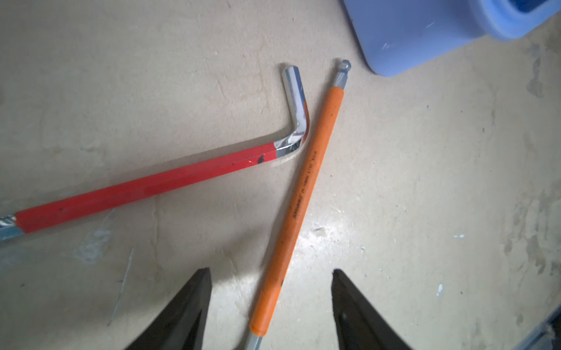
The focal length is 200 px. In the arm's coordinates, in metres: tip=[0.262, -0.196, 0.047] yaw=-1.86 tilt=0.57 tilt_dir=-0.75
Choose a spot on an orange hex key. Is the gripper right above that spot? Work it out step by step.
Orange hex key: at (269, 293)
Going straight down, the gripper lands at: (252, 255)
Error right in the picture: about 0.009 m
Error up in the picture: about -0.020 m
Picture right, in the arm's axes = (cos(yaw), sin(yaw)) = (cos(-1.86), sin(-1.86)) = (-0.285, -0.958)
Picture up, in the arm's axes = (-sin(yaw), cos(yaw)) = (0.958, -0.285)
Move = error right * picture right + error up * picture up = 0.009 * (-0.285, -0.958) + (-0.020) * (0.958, -0.285) = (-0.022, -0.003) m
Goal = tip + move = (0.262, -0.196) + (-0.022, -0.003) = (0.240, -0.199) m
Length of the move = sqrt((-0.022)^2 + (-0.003)^2) = 0.022 m
Lined up (within 0.02 m)? 0.022 >= 0.02, so no
